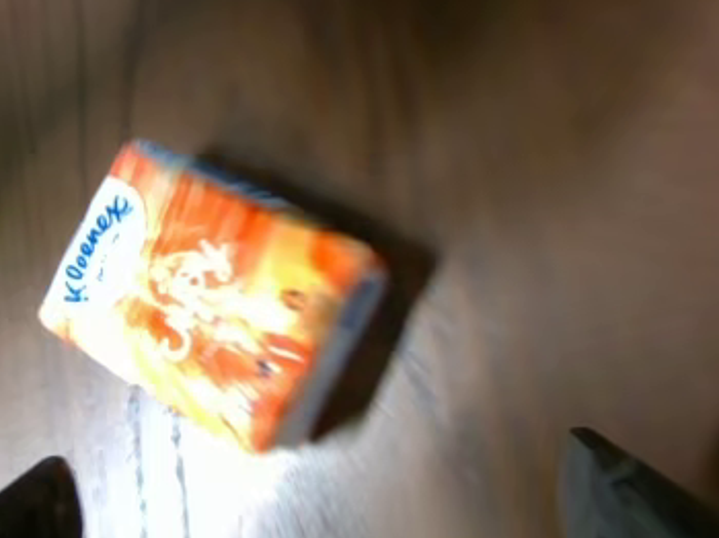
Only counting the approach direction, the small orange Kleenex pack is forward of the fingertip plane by 63 mm.
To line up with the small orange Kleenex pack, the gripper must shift left.
